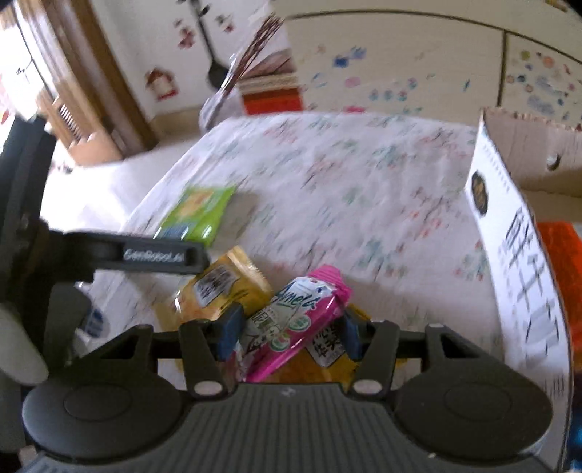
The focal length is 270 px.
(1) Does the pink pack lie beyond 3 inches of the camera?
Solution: Yes.
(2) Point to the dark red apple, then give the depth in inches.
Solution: I don't see the dark red apple anywhere in the frame.
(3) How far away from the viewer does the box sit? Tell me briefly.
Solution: The camera is 4.4 inches from the box.
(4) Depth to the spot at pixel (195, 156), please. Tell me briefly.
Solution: Roughly 13.4 inches.
